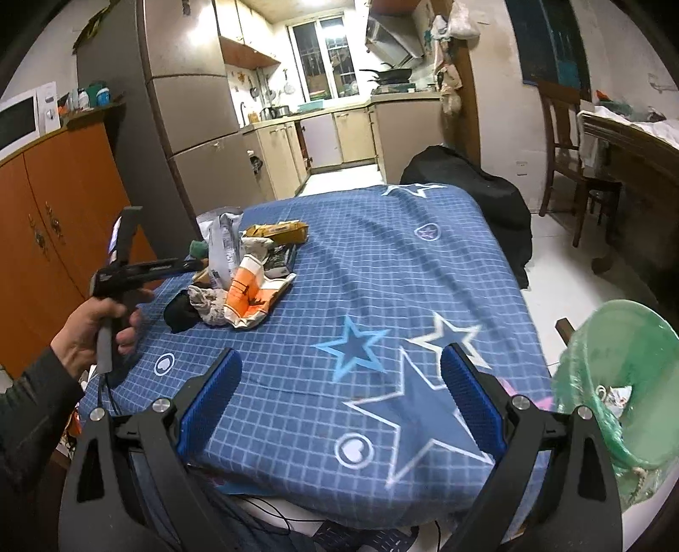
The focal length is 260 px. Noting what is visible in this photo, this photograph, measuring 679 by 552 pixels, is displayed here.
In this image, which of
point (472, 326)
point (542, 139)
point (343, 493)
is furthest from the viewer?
point (542, 139)

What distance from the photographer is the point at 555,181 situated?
3.966ft

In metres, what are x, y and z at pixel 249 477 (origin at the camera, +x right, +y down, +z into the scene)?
(-0.075, 0.158, 0.155)

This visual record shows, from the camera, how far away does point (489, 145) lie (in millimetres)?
1191

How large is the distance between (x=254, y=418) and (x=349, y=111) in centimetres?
322.2

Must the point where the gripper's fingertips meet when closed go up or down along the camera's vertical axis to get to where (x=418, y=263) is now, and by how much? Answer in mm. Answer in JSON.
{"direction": "up", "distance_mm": 57}

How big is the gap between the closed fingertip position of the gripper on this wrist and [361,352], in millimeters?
107

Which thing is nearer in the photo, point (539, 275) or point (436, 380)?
point (436, 380)

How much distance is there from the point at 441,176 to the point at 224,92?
121.2 centimetres

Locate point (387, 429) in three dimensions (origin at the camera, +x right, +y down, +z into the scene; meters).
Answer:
(0.033, 0.110, 0.170)

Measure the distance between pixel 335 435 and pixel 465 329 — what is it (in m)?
0.149

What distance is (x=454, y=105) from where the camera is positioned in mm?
1138

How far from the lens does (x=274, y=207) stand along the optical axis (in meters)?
0.599

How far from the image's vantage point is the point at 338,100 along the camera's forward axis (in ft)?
9.528

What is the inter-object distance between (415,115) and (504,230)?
930 millimetres

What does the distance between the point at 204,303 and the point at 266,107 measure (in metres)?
3.205

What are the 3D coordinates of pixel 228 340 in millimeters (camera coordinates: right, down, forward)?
(-131, 69, 275)

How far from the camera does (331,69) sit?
267.9 centimetres

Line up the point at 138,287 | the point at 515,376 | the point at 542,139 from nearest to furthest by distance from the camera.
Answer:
1. the point at 515,376
2. the point at 138,287
3. the point at 542,139

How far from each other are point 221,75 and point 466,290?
4.798ft

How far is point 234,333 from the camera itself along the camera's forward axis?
0.927 ft

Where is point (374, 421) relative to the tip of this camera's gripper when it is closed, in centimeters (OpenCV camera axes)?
(2.3, 7.0, 4.8)

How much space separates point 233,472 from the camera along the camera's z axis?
15.9 centimetres

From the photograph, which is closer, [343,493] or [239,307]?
[343,493]

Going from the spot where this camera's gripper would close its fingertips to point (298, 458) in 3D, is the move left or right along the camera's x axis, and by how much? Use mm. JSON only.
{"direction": "left", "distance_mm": 35}

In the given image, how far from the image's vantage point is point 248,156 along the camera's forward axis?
127.9 centimetres

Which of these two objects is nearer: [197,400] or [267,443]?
[197,400]
